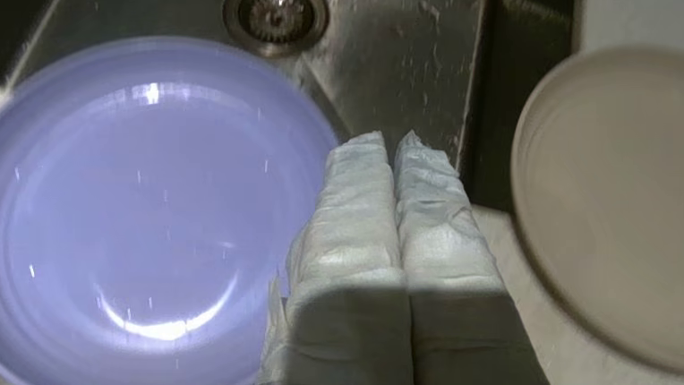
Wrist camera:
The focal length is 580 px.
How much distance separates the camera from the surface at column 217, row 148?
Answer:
~0.327 metres
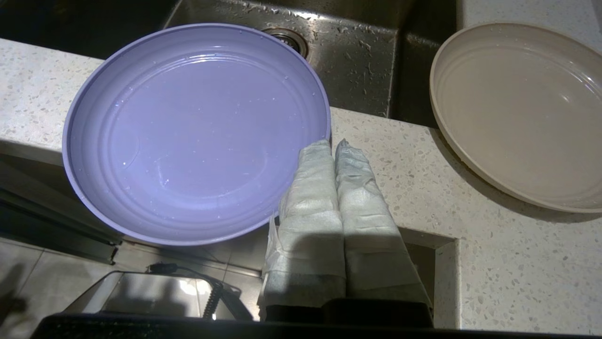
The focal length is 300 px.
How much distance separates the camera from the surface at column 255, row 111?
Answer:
~0.275 metres
